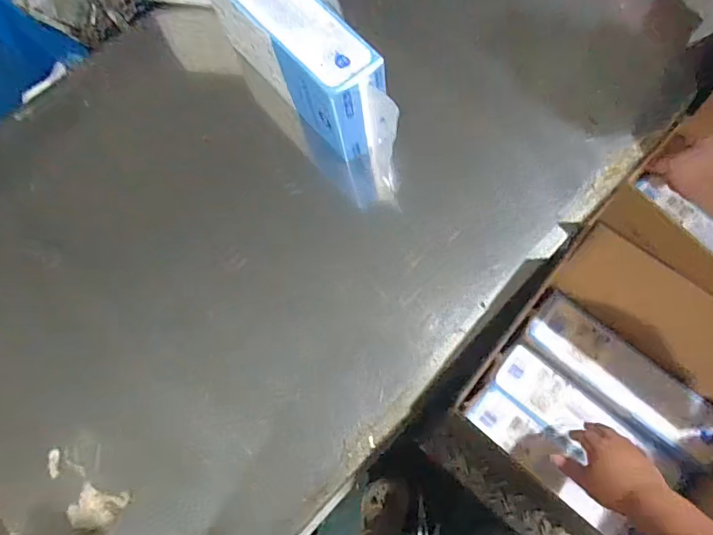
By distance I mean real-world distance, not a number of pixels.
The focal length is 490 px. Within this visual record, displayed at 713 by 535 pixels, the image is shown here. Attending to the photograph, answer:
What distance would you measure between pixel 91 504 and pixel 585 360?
67.6 centimetres

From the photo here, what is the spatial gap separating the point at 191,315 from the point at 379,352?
272 millimetres

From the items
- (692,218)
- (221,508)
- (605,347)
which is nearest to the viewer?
(221,508)

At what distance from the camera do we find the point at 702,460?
26.03 inches

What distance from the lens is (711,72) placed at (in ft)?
2.38

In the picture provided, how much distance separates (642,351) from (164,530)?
2.228 ft

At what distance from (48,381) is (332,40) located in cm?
64.0

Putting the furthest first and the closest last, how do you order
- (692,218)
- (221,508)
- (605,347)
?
(692,218) → (605,347) → (221,508)

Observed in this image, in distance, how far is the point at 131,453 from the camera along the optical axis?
2.131 ft

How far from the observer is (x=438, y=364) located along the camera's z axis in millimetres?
633

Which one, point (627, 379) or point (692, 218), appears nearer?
point (627, 379)

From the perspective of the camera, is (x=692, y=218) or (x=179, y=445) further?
(x=692, y=218)

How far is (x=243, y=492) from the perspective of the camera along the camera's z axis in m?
0.64

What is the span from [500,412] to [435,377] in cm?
17.2

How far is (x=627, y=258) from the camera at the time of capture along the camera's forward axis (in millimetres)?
674

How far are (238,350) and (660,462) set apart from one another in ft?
2.10

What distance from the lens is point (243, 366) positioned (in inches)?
27.46

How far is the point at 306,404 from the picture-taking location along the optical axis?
0.67 meters

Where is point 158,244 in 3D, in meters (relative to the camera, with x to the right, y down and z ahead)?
(-0.280, -0.031, 0.742)

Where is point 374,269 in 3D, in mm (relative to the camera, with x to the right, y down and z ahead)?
(29, 4, 695)

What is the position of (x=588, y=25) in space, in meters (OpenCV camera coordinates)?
(0.384, -0.396, 0.788)

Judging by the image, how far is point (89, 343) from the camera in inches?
30.06
